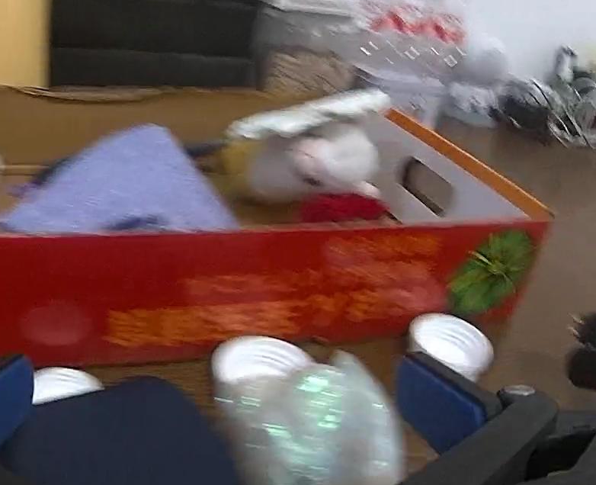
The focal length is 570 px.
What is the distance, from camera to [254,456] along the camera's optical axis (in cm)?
16.7

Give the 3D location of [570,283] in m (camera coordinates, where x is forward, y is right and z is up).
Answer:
(0.394, 0.206, -0.032)

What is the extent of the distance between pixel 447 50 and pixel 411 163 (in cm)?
39.8

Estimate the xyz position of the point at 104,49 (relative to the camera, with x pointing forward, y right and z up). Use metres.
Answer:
(0.552, -0.200, 0.204)

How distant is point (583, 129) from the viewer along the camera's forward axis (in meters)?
0.825

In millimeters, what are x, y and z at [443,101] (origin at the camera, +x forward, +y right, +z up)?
(811, 219, 205)

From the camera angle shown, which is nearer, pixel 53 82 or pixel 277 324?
pixel 277 324

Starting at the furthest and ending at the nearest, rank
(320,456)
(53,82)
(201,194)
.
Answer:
(53,82), (201,194), (320,456)

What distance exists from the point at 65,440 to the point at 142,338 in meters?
0.077

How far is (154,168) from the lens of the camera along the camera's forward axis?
0.285 m

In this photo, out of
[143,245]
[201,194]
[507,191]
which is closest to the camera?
[143,245]

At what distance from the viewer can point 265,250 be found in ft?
0.764

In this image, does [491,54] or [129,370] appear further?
[491,54]

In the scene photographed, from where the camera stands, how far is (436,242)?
0.885 feet

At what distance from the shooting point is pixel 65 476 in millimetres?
150

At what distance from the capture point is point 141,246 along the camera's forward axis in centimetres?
20.9

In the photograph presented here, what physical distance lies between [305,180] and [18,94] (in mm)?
216

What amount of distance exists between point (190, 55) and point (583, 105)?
24.48 inches

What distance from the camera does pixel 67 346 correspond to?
22.2cm

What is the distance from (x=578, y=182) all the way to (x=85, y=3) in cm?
59.9

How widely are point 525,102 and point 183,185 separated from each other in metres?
0.674

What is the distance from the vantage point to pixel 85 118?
15.49 inches
